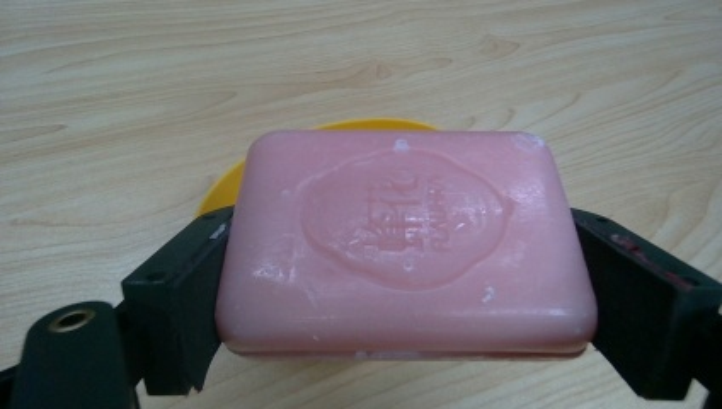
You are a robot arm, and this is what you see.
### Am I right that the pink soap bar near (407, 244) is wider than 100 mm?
No.

